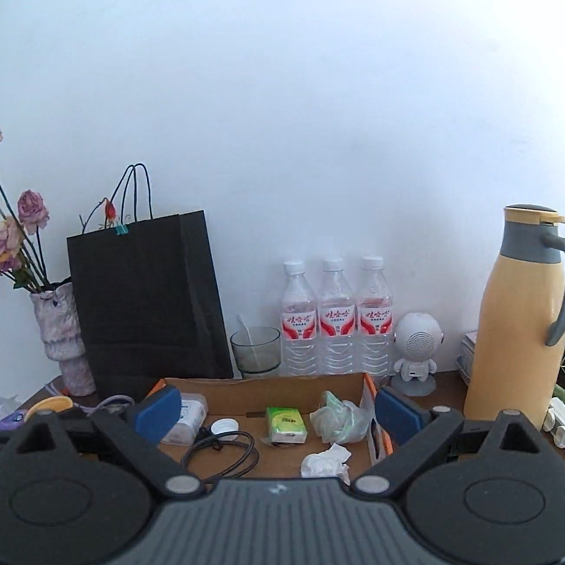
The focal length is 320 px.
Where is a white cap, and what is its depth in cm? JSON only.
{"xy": [222, 426], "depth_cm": 46.1}
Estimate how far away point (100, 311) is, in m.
0.506
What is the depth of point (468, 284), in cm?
51.2
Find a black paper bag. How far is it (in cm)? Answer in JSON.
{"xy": [149, 299], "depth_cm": 48.2}
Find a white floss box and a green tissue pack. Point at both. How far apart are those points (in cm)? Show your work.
White floss box: pixel (191, 413), depth ≈ 45.7 cm
Green tissue pack: pixel (285, 424), depth ≈ 43.9 cm
Offset across the image ≈ 14.2 cm
Depth offset = 45.7 - 43.9 = 1.8 cm
Straight-line distance = √(offset across the image² + depth offset²) = √(14.2² + 1.8²) = 14.3 cm
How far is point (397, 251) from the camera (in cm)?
51.5
